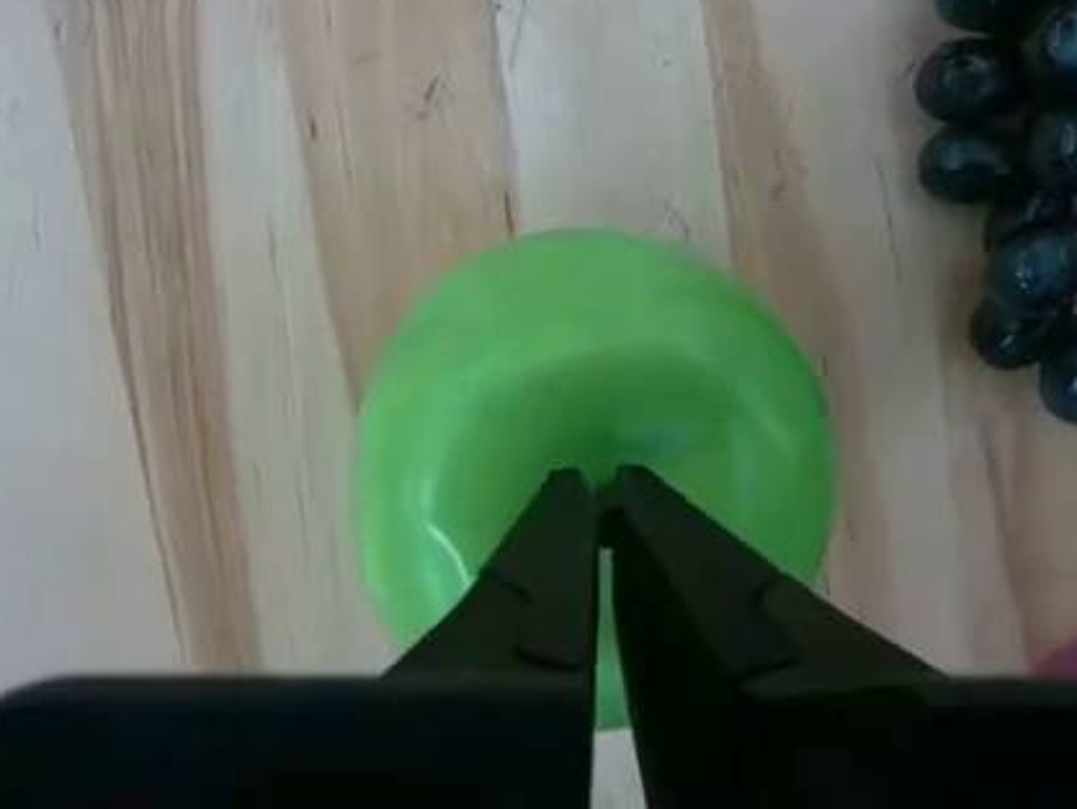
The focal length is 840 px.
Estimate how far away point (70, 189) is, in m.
0.166
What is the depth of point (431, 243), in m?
0.174
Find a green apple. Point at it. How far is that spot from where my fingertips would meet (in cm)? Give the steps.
Where the fingertips would meet: at (604, 499), depth ≈ 11.0 cm
Green apple: at (591, 454), depth ≈ 11.2 cm
Ahead = object depth − fingertip depth = 11.2 − 11.0 = 0.2 cm
Right of the fingertips ≈ -0.2 cm
Down from the fingertips ≈ -0.5 cm
Total distance = √(ahead² + right² + down²) = √(0.2² + (-0.2)² + (-0.5)²) = 0.6 cm
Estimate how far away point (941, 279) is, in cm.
18.6
